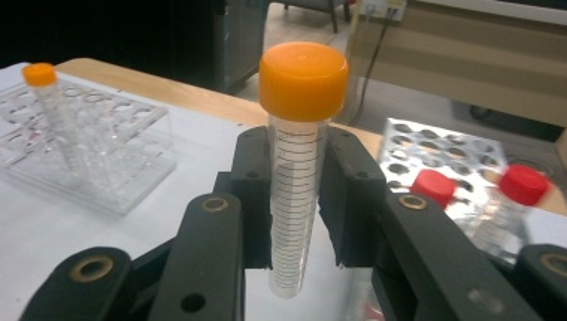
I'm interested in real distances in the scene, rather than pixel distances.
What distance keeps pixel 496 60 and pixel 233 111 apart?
1.22m

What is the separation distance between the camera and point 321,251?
0.28 metres

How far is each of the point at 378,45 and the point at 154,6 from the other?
0.92 meters

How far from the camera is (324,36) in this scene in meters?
3.08

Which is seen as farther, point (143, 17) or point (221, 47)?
point (221, 47)

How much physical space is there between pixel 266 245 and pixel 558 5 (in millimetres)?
1478

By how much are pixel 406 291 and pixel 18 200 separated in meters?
0.35

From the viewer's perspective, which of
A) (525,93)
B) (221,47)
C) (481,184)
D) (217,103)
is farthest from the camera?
(221,47)

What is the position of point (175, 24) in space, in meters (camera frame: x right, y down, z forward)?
(-0.451, -0.566, 1.326)

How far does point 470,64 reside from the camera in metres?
1.31

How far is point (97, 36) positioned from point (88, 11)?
0.342 feet

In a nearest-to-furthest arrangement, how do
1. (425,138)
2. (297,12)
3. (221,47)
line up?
(425,138) < (221,47) < (297,12)

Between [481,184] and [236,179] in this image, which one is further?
[481,184]

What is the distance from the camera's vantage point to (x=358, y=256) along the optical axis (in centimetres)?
8.4

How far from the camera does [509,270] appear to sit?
0.07 metres

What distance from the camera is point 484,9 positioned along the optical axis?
3.811ft

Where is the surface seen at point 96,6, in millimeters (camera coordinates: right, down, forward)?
(-779, -640, 1307)

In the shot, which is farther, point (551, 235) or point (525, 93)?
point (525, 93)

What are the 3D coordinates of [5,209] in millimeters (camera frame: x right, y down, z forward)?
(-251, 44, 281)

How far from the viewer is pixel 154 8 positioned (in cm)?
127.8

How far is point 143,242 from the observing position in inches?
10.60

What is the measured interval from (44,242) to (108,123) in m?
0.11

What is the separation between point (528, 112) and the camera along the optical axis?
132.3cm
